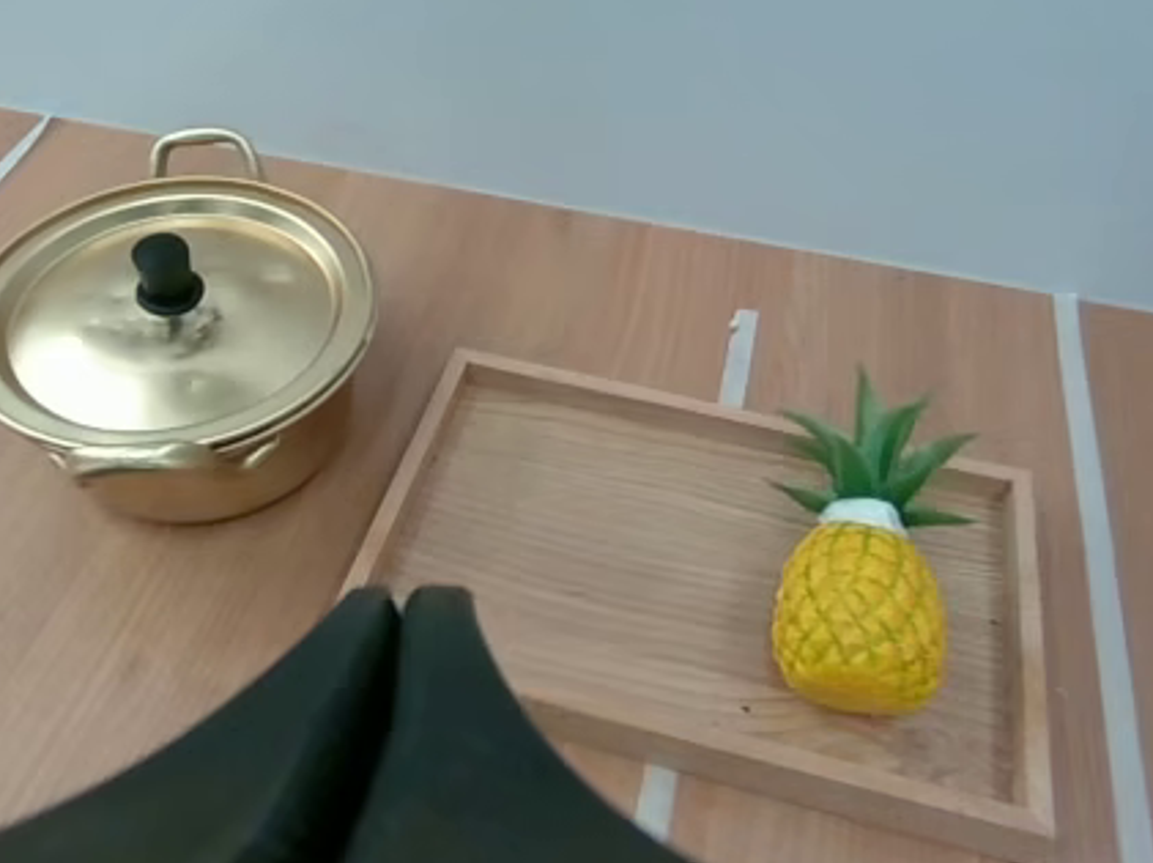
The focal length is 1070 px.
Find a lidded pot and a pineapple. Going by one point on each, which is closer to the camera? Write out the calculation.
Lidded pot: at (171, 363), depth ≈ 42.6 cm
Pineapple: at (864, 617), depth ≈ 36.0 cm
Depths: 36.0 < 42.6
Answer: pineapple
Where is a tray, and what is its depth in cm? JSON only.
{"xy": [592, 541], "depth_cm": 44.7}
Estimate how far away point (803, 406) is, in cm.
51.2
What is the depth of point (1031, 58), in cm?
48.9
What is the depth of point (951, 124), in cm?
52.1
